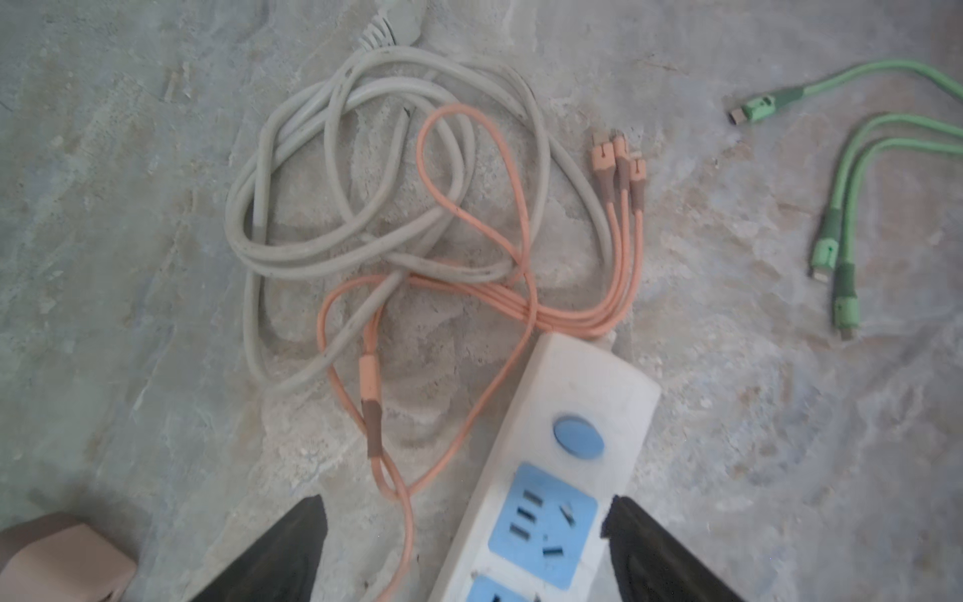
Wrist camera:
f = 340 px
fingertip-to-blue-socket strip at [588, 385] lateral offset (inches) = right by 2.1
the blue-socket strip at [588, 385] distance from viewpoint (inches) = 5.6
